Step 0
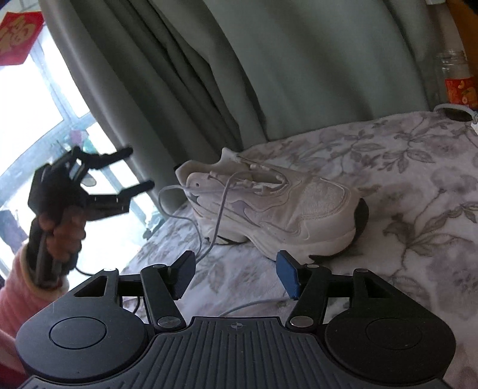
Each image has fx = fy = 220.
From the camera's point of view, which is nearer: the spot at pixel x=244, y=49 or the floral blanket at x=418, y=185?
floral blanket at x=418, y=185
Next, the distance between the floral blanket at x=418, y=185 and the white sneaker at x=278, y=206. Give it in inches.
6.3
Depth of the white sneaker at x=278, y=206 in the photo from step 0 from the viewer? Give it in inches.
7.8
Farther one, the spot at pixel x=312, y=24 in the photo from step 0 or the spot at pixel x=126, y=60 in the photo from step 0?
spot at pixel x=126, y=60 in the photo from step 0
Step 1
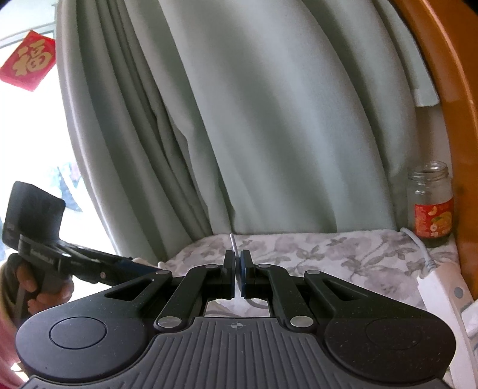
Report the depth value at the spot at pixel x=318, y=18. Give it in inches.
8.9
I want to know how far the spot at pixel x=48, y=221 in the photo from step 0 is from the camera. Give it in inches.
8.4
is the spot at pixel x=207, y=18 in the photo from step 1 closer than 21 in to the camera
Yes
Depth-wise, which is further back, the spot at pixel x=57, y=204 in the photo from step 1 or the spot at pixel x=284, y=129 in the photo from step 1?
spot at pixel x=284, y=129 in the photo from step 1
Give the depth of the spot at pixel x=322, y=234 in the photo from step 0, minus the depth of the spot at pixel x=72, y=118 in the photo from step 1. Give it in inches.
-10.9
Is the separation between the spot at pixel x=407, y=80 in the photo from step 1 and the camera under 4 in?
No
